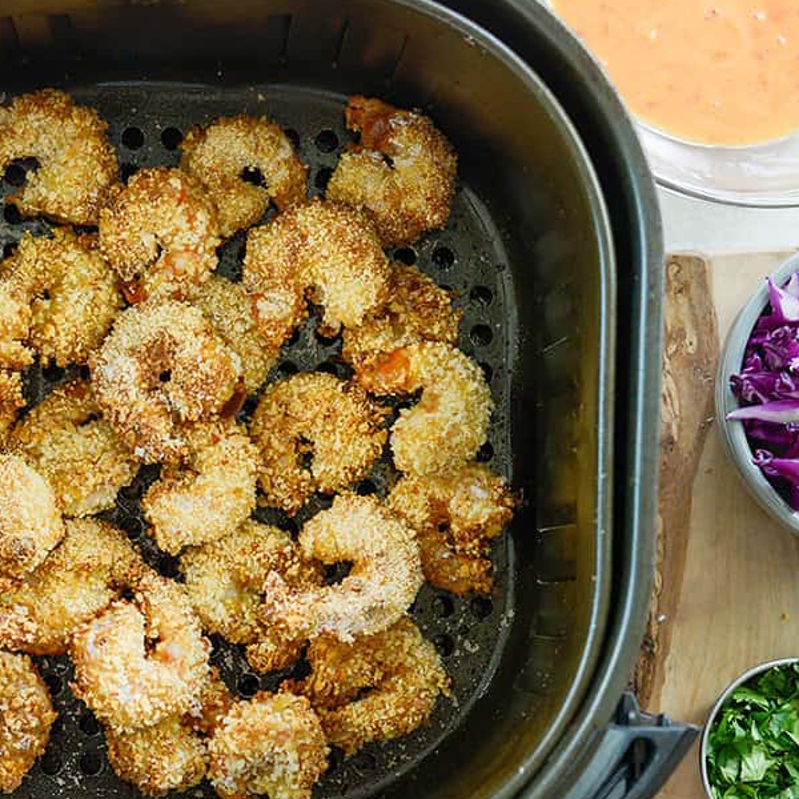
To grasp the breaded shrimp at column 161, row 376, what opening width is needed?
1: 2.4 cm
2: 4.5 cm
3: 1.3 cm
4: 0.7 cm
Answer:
2: 4.5 cm
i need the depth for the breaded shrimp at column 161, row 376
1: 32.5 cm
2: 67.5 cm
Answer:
2: 67.5 cm
